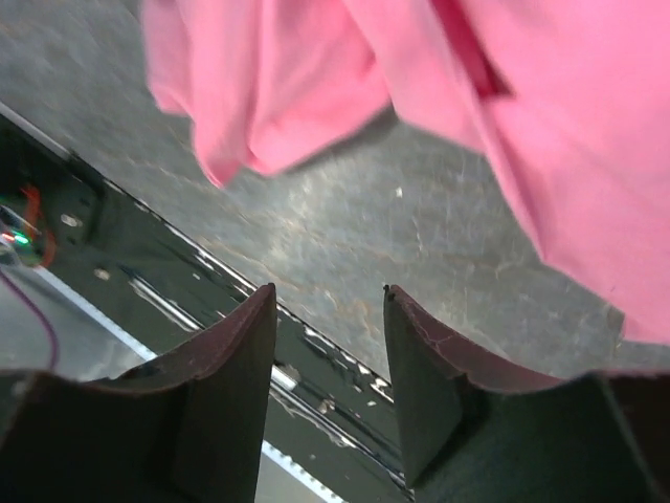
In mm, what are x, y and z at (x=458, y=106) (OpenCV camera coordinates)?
(63, -74, 207)

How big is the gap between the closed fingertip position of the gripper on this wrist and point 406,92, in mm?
125

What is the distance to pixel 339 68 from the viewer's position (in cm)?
22.6

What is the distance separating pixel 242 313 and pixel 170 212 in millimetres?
252

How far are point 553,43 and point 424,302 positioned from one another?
0.563 feet

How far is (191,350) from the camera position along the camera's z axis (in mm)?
89

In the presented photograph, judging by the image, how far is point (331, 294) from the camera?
12.22 inches

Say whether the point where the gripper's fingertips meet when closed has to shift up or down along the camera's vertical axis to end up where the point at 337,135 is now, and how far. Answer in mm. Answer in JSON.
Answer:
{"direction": "up", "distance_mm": 87}

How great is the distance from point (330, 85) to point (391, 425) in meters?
0.250

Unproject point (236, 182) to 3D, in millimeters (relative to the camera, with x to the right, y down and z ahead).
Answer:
(-76, -54, 315)

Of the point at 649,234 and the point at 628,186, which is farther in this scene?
the point at 649,234

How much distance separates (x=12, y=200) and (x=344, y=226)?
0.300 m

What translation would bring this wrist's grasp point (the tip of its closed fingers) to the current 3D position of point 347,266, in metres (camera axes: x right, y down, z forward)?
(0.011, -0.007, 0.153)

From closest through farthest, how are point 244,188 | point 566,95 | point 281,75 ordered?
1. point 566,95
2. point 281,75
3. point 244,188

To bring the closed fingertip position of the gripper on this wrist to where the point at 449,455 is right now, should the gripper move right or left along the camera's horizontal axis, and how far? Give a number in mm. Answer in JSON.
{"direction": "right", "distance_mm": 22}

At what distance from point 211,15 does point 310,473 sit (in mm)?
340

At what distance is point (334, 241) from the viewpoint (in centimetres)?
30.1

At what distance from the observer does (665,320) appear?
250 mm

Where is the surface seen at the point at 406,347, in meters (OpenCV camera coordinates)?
(0.019, 0.025, 0.109)

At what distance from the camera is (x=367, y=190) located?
287 mm

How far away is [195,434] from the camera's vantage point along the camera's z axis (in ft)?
0.212

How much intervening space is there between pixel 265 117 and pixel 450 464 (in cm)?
21.7

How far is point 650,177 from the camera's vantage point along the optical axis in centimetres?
20.4

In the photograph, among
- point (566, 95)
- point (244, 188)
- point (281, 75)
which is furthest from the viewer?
point (244, 188)

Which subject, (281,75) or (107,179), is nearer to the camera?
(281,75)

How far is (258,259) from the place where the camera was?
1.058 feet
